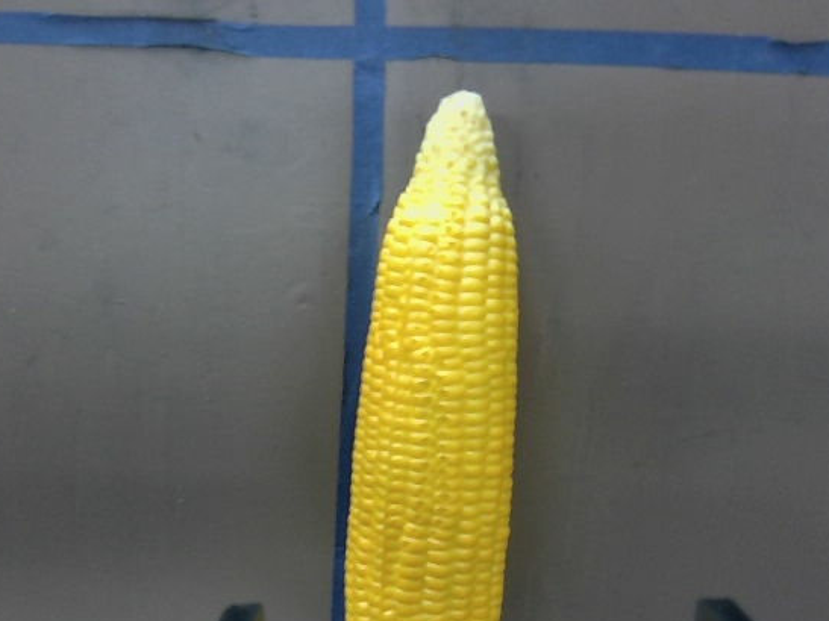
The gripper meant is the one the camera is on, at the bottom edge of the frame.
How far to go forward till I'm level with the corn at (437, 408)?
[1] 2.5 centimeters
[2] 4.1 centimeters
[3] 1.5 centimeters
[2]
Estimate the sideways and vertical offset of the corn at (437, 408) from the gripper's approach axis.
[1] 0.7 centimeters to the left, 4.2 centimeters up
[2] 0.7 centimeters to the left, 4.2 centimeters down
[1]
